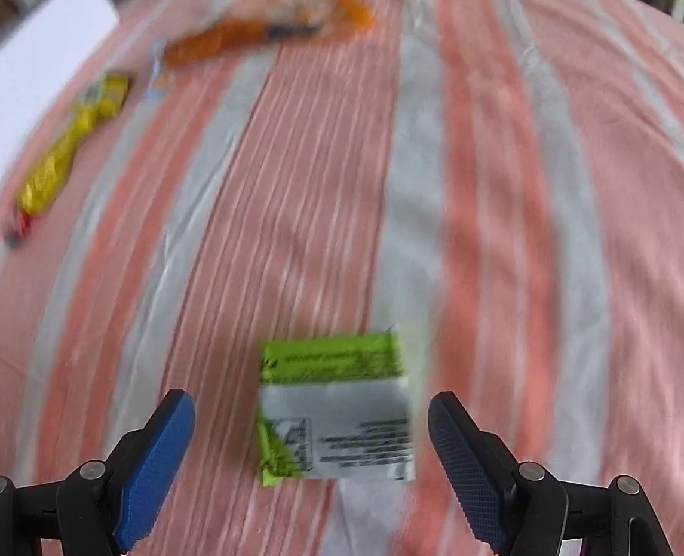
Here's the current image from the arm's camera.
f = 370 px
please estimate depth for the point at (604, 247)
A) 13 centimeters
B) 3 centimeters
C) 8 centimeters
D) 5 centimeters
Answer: A
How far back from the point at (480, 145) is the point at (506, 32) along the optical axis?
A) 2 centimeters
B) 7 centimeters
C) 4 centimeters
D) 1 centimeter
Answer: C
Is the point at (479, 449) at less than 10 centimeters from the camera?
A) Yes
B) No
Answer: A
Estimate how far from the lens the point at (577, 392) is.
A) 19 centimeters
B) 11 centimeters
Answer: B
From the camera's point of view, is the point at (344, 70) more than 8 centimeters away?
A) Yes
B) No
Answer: A
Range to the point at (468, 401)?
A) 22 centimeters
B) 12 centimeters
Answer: B
